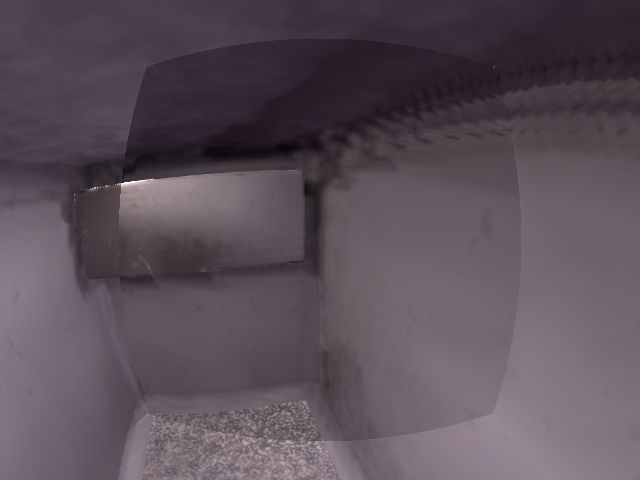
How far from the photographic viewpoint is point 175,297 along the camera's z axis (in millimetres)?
657

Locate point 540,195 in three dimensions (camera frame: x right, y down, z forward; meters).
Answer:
(0.171, -0.034, 0.145)

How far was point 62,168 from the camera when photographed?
0.376 m

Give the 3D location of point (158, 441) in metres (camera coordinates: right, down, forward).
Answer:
(-0.524, 0.654, 0.530)

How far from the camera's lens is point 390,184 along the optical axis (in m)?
0.352

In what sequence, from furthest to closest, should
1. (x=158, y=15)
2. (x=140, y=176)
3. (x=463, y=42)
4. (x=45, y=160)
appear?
(x=140, y=176) > (x=45, y=160) > (x=463, y=42) > (x=158, y=15)

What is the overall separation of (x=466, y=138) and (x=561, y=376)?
231mm

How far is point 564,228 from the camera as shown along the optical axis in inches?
4.98

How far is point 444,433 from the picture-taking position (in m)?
0.242

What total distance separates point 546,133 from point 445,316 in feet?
0.710

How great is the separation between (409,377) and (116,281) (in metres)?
0.784

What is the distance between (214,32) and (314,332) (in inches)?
31.79

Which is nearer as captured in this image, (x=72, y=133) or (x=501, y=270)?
(x=501, y=270)

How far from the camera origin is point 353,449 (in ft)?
1.796

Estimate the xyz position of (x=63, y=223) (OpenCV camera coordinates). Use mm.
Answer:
(-654, -42, 418)

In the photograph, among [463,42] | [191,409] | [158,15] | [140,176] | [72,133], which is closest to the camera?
[158,15]

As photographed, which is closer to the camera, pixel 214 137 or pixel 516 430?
pixel 516 430

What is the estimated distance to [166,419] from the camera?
24.82 inches

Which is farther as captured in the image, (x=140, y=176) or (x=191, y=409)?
(x=191, y=409)

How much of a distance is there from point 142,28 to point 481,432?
44.3 cm

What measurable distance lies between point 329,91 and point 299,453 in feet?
2.844

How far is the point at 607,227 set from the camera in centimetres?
9.1

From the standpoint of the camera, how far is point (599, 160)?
0.297ft
